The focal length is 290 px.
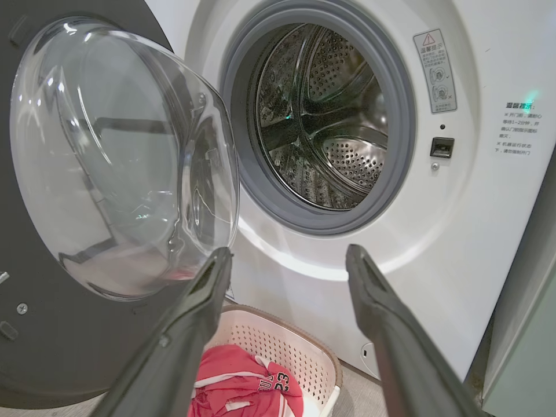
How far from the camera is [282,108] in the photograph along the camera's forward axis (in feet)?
2.415

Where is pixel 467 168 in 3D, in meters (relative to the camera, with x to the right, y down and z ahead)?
(0.209, -0.044, 0.303)

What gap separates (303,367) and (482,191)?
436mm

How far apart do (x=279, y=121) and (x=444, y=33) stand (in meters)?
0.478

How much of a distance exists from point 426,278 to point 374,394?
1.026ft

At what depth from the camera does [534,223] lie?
0.299 m

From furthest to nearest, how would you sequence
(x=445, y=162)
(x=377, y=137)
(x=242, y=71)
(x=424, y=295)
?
(x=377, y=137), (x=242, y=71), (x=424, y=295), (x=445, y=162)

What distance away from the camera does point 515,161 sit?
0.873ft

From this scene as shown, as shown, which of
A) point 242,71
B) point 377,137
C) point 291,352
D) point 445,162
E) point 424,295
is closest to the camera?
point 445,162

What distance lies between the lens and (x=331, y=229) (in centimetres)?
47.5

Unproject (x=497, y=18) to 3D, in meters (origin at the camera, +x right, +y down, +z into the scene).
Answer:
(0.189, -0.164, 0.230)

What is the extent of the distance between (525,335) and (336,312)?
28.2cm

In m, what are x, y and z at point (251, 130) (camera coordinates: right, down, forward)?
(-0.053, -0.154, 0.565)

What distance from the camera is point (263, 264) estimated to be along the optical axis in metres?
0.607

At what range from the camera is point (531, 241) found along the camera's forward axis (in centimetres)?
30.6

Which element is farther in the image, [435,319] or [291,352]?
[291,352]

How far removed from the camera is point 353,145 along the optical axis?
775mm

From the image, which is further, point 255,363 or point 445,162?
point 255,363

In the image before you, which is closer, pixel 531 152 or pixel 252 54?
pixel 531 152

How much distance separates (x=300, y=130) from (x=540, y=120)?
59.2 cm

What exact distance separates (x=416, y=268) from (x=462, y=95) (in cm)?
22.3

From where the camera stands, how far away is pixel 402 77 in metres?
0.311

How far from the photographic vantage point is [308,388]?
1.753 ft
